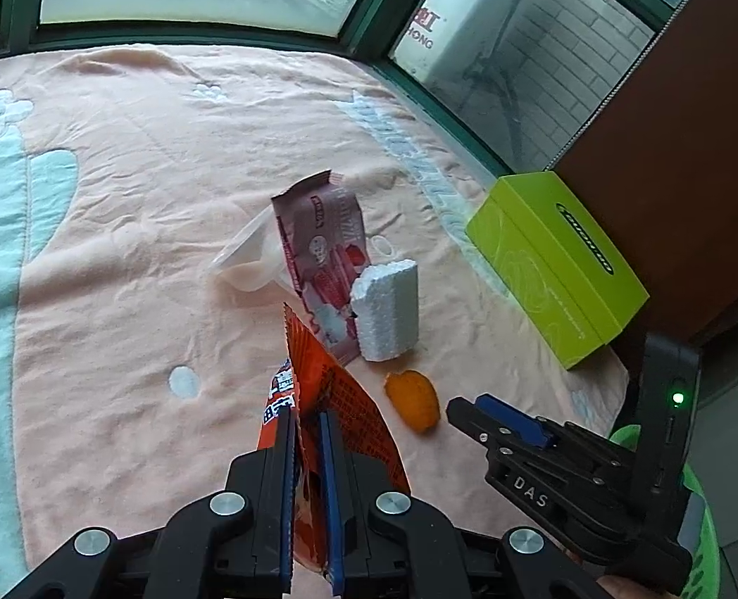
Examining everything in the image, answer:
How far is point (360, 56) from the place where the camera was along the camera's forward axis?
2.546ft

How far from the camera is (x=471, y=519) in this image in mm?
277

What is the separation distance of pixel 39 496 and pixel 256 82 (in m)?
0.529

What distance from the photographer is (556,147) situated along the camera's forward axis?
1.157 metres

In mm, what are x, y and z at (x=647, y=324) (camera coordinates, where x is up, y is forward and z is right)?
(-30, 511, 389)

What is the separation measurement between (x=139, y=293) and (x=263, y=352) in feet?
0.301

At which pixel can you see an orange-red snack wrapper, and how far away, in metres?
[336, 397], 0.129 metres

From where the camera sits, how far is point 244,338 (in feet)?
0.907

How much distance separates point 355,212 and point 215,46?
1.423 feet

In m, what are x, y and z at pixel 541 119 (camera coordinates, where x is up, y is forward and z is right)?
(0.532, 1.148, 0.530)

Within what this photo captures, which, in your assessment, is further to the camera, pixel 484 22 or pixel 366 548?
pixel 484 22

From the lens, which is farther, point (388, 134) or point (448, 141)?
point (448, 141)

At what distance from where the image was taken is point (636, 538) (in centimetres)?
14.5

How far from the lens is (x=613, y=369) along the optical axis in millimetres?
506

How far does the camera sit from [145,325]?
0.244m

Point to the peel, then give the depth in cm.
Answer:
(412,400), 29.5 cm

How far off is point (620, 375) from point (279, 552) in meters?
0.574

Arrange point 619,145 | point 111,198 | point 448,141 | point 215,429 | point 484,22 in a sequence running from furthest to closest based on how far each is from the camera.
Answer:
point 484,22
point 448,141
point 619,145
point 111,198
point 215,429

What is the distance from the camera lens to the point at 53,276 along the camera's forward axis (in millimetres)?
222

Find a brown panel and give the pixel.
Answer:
(727, 113)
